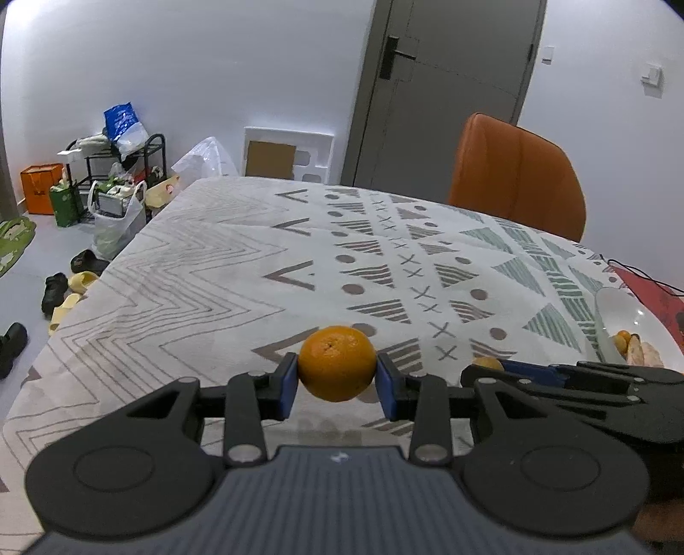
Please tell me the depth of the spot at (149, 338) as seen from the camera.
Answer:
about 18.6 cm
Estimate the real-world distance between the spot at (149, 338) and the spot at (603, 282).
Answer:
about 58.8 cm
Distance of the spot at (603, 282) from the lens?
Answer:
about 38.0 cm
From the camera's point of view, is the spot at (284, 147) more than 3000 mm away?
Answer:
no
